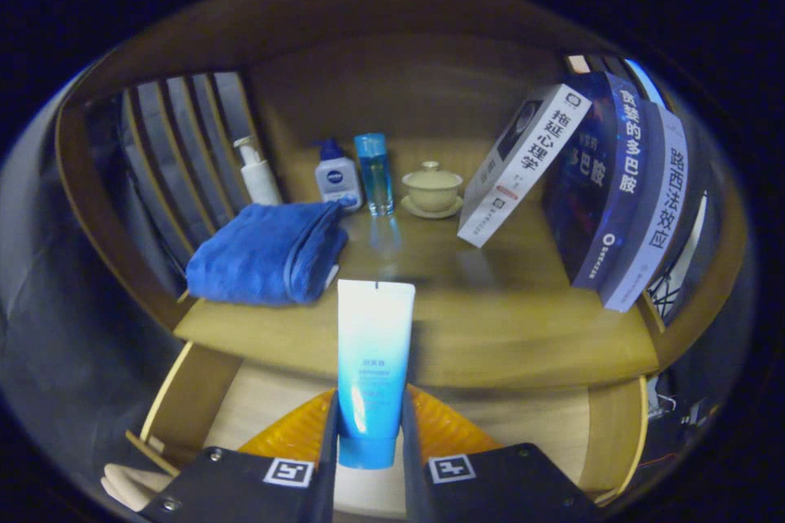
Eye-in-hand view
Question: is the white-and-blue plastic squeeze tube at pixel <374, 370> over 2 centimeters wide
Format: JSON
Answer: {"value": true}

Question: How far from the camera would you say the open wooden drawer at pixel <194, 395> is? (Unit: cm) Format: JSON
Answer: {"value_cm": 26}

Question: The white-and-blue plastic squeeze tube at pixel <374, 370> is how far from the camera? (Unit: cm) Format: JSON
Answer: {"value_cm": 12}

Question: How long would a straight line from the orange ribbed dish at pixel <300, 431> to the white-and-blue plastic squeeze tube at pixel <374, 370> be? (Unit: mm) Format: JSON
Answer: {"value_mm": 48}

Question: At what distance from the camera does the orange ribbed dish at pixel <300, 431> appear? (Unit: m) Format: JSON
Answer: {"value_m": 0.09}

